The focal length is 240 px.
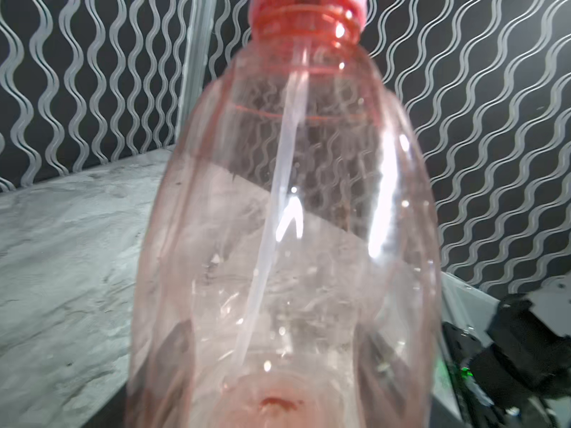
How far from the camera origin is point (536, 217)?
549 millimetres

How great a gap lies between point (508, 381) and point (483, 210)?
34.6 cm

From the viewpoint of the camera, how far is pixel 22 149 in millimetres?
333

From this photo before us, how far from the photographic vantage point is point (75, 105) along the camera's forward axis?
37.4cm

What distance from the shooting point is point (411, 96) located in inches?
19.86

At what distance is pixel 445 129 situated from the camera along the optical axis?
1.690ft

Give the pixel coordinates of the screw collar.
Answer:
(306, 10)

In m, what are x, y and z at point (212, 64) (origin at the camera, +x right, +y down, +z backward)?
(-0.191, -0.363, -0.596)

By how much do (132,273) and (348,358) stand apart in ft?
1.00

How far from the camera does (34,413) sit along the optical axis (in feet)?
0.64

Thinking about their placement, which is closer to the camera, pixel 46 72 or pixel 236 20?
pixel 46 72

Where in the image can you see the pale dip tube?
[284, 185]

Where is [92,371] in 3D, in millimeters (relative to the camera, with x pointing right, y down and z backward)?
(-184, 140, -228)

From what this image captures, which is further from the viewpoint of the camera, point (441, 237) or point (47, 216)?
point (441, 237)

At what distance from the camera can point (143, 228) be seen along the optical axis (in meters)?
0.38

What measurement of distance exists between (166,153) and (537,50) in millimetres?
777

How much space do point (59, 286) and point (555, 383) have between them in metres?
0.60

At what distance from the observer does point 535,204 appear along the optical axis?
539 millimetres

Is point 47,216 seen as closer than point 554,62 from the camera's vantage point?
Yes
